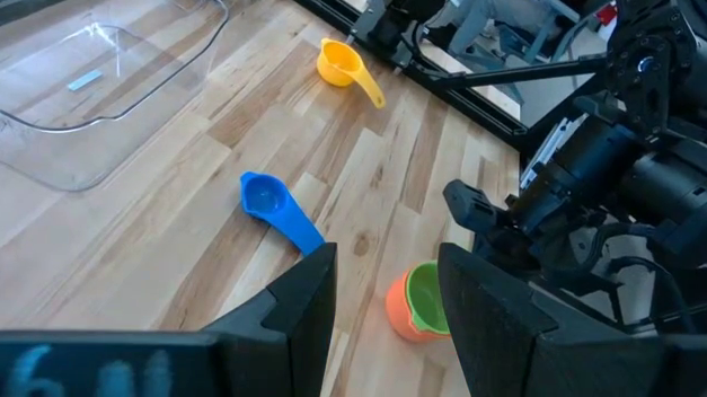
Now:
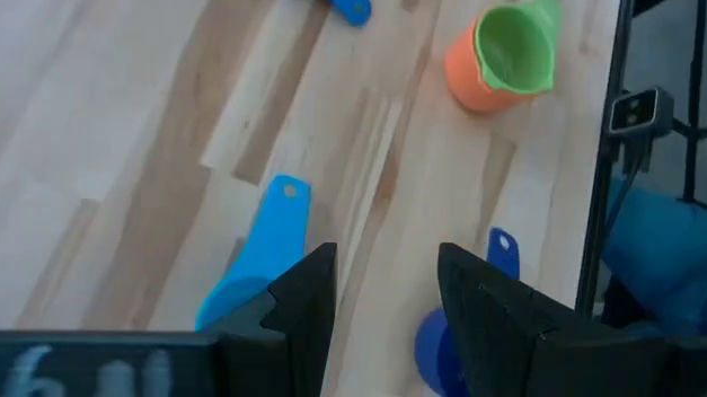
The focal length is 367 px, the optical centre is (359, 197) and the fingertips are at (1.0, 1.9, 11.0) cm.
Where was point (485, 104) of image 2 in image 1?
[416, 337]
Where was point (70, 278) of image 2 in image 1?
out of view
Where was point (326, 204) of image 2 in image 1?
out of view
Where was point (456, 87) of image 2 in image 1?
[394, 322]
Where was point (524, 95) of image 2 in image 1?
[443, 334]
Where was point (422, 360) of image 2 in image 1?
out of view
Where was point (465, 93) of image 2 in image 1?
[400, 327]
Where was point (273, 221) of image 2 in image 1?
out of view
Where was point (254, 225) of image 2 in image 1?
out of view
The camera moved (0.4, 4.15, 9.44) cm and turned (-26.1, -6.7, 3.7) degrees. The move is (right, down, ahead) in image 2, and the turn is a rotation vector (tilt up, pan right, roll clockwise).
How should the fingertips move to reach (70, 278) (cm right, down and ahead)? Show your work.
In image 1: out of view, so can't triangulate
Estimated depth ≈ 22.7 cm
Right of the camera ≈ -18.2 cm
Down from the camera ≈ 5.1 cm
From the fingertips = (right, down, depth) − fingertips = (-18.2, 5.1, 22.7) − (1.0, 1.9, 11.0) = (-19.2, 3.2, 11.7) cm
Would closing now pinch that exact spot? no
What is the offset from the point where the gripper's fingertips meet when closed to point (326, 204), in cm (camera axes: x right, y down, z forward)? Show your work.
In image 1: out of view, so can't triangulate
Estimated depth ≈ 28.8 cm
Right of the camera = (x − centre x) × depth / focal length = (326 − 359) × 28.8 / 367 = -2.6 cm
Down from the camera = (y − centre y) × depth / focal length = (204 − 197) × 28.8 / 367 = 0.5 cm
From the fingertips = (right, down, depth) − fingertips = (-2.6, 0.5, 28.8) − (1.0, 1.9, 11.0) = (-3.6, -1.4, 17.8) cm
Would closing now pinch that exact spot? no
